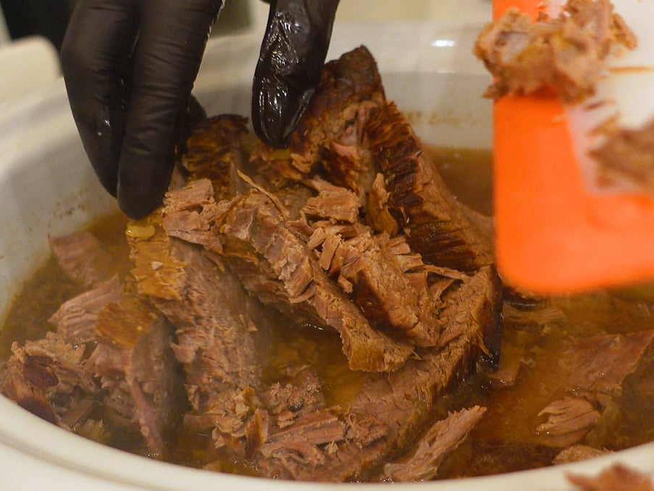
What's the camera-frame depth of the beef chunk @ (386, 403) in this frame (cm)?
around 26.9 cm
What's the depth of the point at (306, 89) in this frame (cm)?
around 32.8 cm
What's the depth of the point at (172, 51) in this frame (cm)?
around 30.5 cm
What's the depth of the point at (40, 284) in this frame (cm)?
around 34.7 cm
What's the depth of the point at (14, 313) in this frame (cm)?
around 33.3 cm
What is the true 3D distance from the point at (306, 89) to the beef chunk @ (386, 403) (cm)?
around 13.1 cm
